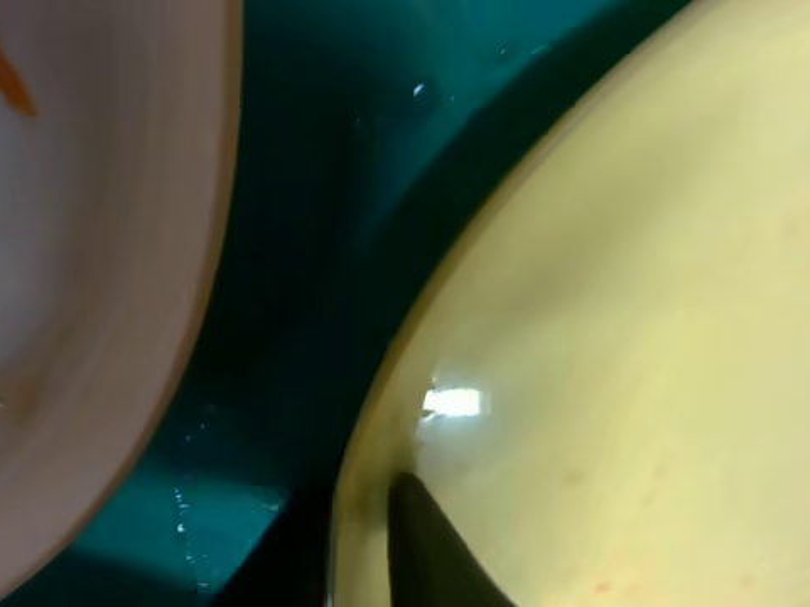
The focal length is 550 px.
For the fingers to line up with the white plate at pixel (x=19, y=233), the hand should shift 4 cm left.
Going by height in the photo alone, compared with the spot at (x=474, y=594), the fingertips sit higher.
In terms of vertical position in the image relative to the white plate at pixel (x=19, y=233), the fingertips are further down.
